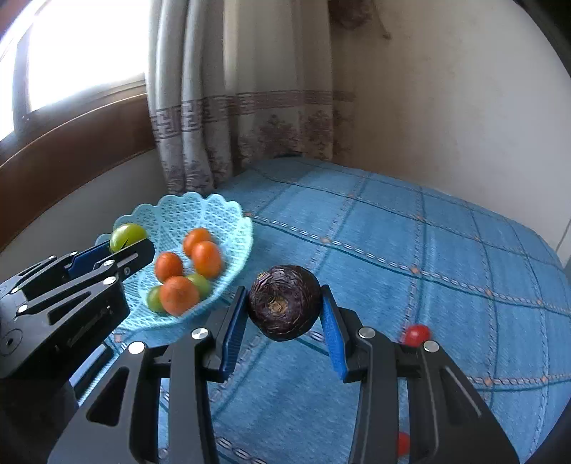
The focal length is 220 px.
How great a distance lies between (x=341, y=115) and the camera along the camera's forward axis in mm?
926

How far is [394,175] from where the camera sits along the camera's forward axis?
1001 millimetres

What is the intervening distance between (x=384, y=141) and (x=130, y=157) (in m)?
1.05

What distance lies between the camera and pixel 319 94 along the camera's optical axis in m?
0.62

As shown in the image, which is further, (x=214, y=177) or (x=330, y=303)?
(x=214, y=177)

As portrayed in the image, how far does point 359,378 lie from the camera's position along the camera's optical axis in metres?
0.06

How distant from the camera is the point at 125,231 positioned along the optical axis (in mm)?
133

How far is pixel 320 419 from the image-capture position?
12.9cm

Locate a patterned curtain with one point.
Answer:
(228, 118)

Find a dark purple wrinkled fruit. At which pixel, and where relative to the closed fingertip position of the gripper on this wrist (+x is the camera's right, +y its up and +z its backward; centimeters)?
(284,302), offset (0.0, 0.3, 2.3)

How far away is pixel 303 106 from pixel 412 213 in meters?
0.47

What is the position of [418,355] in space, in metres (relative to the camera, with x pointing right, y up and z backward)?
(0.051, -0.045, -0.062)

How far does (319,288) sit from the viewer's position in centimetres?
11.1

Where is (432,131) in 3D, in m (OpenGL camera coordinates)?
(0.698, 0.488, -0.776)

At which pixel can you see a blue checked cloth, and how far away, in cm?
[410,257], 26.1 cm

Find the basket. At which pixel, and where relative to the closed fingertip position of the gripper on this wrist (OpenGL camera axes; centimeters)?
[200, 211], offset (-12.1, 7.2, -17.0)

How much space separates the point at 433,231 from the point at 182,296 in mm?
362

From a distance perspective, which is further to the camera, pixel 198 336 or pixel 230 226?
pixel 230 226

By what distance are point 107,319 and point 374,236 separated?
1.013 ft

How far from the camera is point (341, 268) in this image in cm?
25.4

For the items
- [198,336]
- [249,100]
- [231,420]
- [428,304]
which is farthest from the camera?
[249,100]
